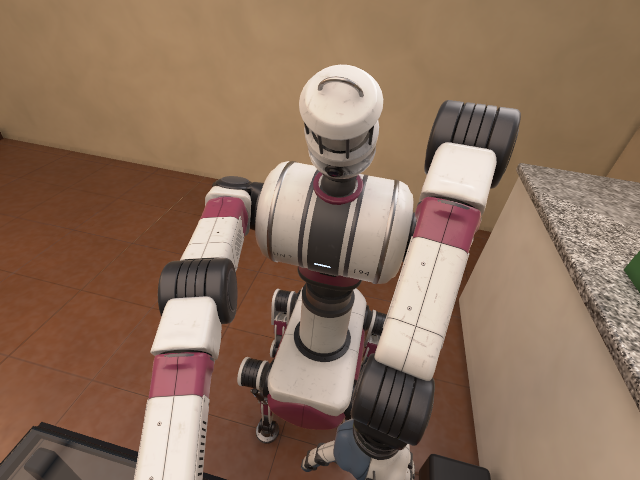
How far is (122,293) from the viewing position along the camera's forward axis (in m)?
1.976

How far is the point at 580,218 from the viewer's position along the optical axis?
1.244 meters

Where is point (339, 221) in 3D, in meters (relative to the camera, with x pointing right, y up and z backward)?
(0.038, 0.036, -0.666)

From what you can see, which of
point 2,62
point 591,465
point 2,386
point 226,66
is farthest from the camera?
point 2,62

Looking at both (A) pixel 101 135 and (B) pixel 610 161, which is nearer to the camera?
(B) pixel 610 161

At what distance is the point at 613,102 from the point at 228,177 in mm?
2493

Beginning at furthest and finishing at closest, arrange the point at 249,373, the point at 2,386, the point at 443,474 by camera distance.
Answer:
the point at 2,386
the point at 443,474
the point at 249,373

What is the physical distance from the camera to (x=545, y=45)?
2013mm

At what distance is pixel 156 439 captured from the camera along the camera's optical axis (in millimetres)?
357

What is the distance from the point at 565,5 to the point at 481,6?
434mm

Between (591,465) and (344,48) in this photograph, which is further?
(344,48)

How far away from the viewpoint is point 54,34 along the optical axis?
2.650 metres

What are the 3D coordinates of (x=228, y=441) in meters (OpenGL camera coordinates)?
(-0.376, -0.828, -1.413)

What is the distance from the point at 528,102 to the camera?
2202mm

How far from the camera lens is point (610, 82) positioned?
6.712 feet

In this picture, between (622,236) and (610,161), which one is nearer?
(622,236)

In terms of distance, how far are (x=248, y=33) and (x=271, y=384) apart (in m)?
2.275

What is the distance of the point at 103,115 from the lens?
117.33 inches

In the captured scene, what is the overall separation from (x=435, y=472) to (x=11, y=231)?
2859 millimetres

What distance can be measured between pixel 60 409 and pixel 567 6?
320.3cm

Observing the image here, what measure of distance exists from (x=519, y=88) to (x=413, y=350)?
7.926 ft

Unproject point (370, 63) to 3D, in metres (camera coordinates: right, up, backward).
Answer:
(0.334, 1.168, -2.275)

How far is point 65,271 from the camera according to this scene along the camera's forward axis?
2.073 metres
